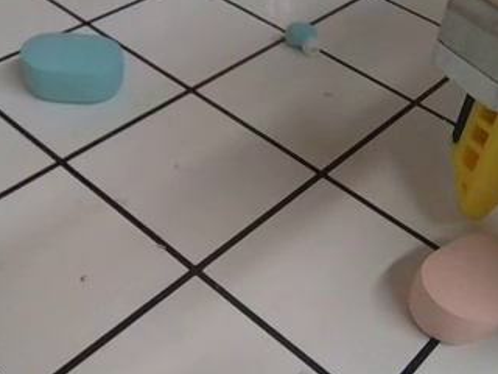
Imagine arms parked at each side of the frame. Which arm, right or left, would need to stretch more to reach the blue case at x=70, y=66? Right.
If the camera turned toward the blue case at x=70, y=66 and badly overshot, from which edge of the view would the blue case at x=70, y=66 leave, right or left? Right.
